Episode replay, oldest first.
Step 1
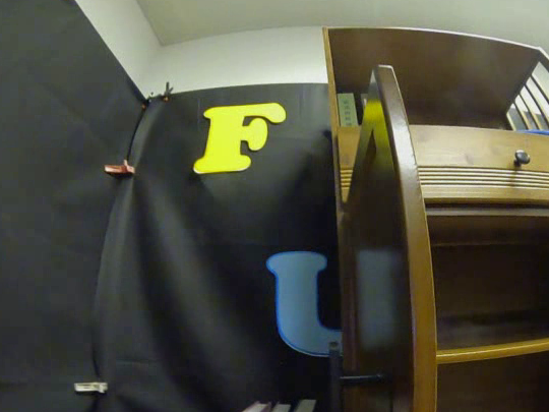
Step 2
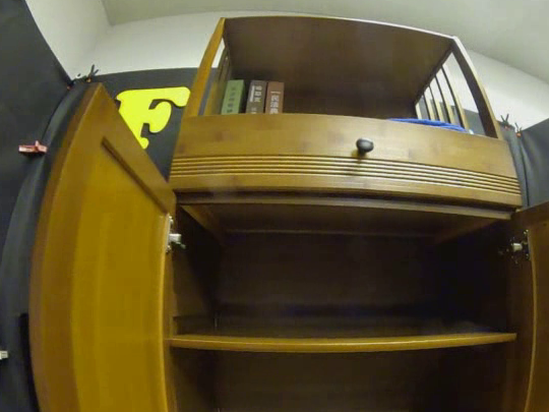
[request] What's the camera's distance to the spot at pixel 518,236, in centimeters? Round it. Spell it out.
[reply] forty-three centimetres
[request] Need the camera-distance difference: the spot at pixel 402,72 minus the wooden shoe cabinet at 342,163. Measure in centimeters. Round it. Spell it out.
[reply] thirty-five centimetres
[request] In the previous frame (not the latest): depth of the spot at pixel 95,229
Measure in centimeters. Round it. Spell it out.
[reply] eighty-three centimetres
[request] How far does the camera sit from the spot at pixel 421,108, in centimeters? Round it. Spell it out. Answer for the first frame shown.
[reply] ninety-three centimetres
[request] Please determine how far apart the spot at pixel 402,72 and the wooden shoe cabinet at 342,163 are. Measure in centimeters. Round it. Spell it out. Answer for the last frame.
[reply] fifty-eight centimetres
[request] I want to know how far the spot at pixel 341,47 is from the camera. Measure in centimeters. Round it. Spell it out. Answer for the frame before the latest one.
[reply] seventy-six centimetres
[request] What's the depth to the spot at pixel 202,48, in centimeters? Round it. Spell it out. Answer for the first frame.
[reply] one hundred eighty-three centimetres
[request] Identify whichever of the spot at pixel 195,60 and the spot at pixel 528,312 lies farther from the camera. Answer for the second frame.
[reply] the spot at pixel 195,60
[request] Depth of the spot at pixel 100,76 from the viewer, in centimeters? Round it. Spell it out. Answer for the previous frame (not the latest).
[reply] ninety-three centimetres
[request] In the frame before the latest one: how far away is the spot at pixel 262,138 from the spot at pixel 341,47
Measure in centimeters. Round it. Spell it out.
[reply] forty-four centimetres
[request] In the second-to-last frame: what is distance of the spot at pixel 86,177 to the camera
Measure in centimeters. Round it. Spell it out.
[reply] eighty-four centimetres
